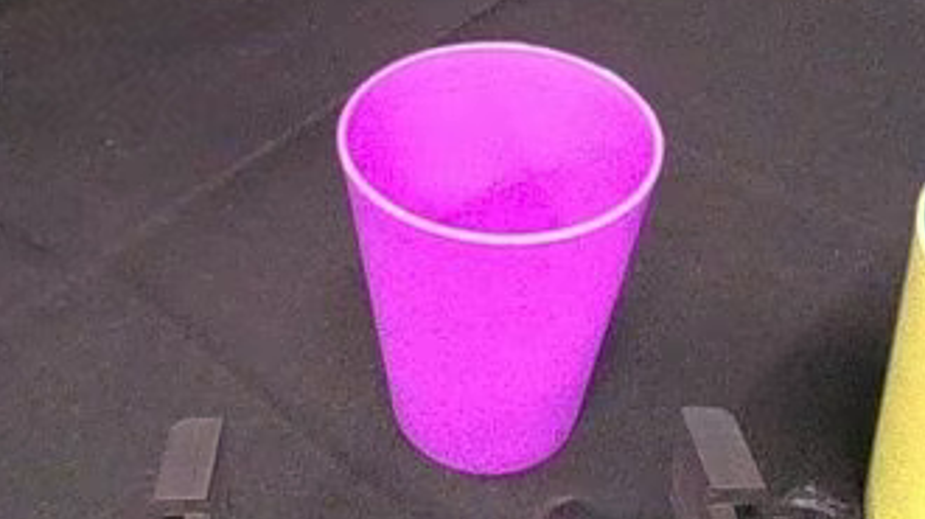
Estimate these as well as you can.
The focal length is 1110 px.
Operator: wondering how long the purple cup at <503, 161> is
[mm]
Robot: 92
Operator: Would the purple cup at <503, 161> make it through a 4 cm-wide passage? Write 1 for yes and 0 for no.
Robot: 0
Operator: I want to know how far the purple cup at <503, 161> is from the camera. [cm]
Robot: 25.7
